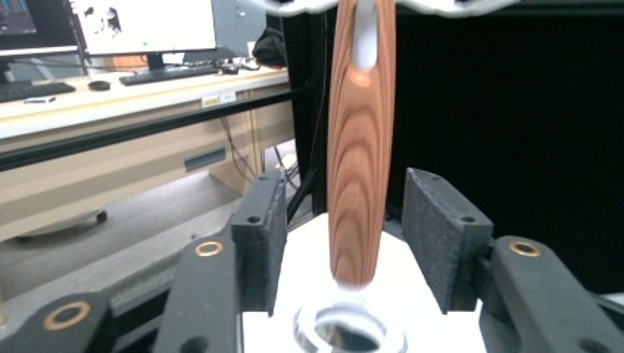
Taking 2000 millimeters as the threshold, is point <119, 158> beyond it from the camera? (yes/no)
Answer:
no
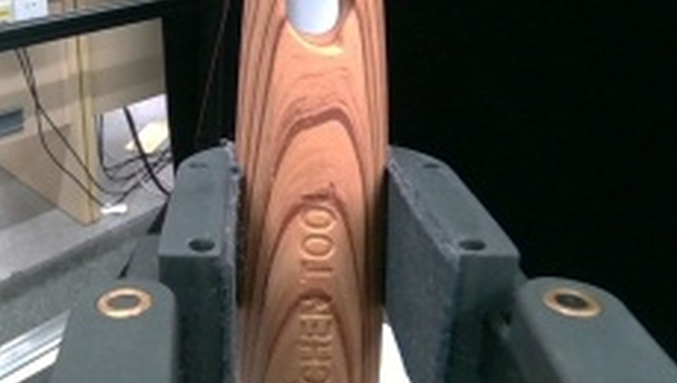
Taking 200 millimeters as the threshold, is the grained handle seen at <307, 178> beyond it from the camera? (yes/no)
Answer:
no
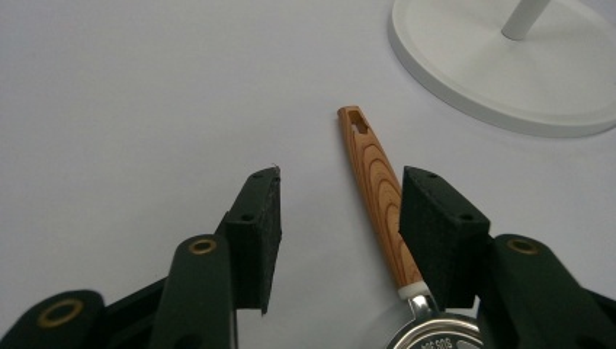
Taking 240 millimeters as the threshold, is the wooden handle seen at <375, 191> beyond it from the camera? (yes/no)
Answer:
no
